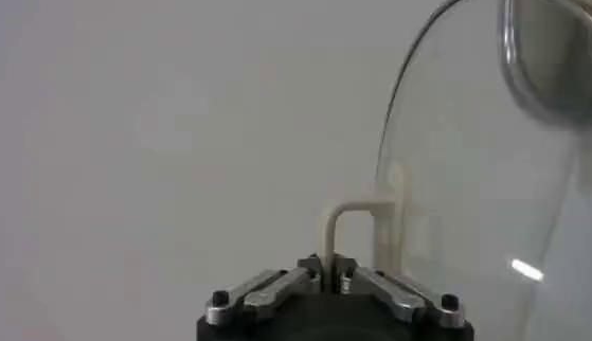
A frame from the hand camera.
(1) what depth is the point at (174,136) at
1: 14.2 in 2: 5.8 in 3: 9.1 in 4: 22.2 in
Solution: 4
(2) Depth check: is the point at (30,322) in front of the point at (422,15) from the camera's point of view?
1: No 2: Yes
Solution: 1
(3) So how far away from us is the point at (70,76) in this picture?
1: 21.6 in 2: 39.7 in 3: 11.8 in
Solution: 1
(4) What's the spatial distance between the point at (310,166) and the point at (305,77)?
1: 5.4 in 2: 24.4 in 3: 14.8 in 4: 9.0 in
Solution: 1
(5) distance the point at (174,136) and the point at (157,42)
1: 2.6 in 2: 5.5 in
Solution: 2
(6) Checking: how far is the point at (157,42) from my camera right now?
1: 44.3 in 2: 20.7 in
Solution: 2
